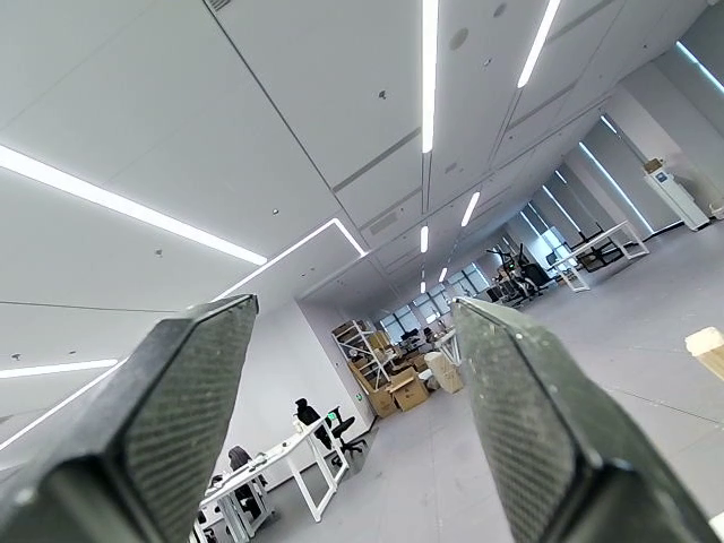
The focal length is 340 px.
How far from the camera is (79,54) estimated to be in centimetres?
135.0

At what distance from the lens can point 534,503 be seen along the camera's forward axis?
59 millimetres

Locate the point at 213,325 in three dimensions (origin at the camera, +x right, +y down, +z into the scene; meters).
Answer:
(-0.032, 0.008, 0.074)

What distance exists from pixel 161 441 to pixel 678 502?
7.4 centimetres

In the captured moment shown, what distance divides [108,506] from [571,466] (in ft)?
0.22

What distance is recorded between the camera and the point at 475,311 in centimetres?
8.2

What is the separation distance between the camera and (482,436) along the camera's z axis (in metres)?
0.08

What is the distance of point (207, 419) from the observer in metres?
0.07

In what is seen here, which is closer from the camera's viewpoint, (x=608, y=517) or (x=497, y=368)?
(x=608, y=517)

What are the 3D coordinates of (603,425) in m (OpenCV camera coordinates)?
(0.036, 0.020, 0.051)

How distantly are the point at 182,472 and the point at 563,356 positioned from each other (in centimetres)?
7.3

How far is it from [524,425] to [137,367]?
0.228ft

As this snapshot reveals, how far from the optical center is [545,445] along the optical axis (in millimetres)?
56

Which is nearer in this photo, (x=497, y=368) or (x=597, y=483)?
(x=597, y=483)

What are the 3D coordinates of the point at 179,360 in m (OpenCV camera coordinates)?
(-0.033, 0.013, 0.063)

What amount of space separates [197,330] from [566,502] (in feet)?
0.23

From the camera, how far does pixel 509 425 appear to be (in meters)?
0.07

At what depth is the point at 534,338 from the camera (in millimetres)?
66

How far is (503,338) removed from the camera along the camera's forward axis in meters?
0.07
